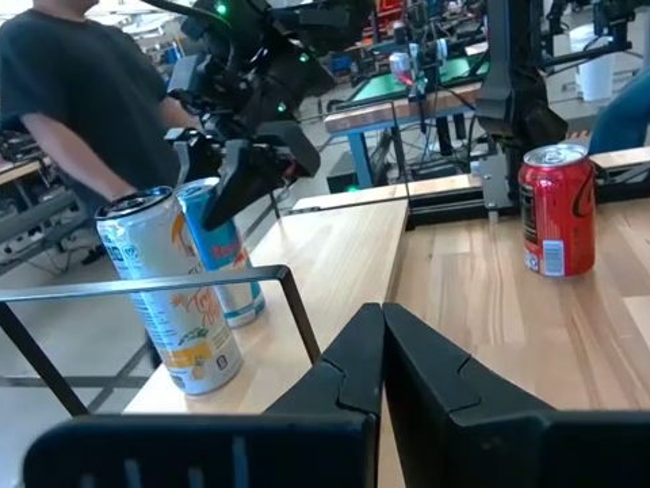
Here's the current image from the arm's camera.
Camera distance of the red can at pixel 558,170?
38.1cm.

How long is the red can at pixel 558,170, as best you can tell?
12.6cm.

